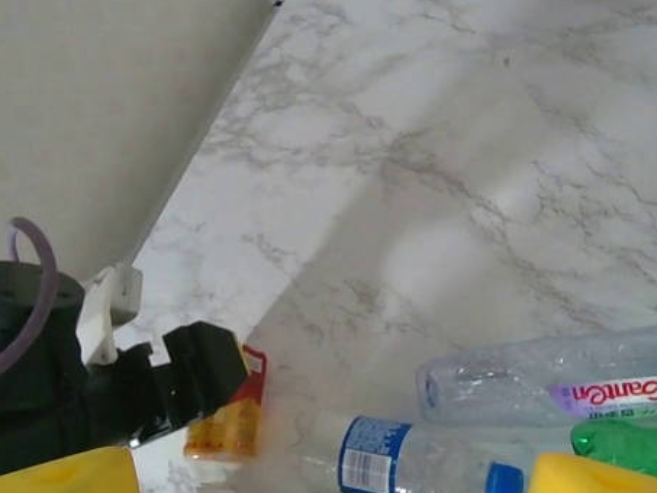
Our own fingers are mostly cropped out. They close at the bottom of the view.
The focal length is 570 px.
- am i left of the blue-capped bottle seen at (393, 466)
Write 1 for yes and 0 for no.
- 1
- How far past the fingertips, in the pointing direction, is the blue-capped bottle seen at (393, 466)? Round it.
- 0.21 meters
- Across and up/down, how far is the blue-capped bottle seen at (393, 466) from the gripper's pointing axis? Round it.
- right 0.04 meters, then down 0.20 meters
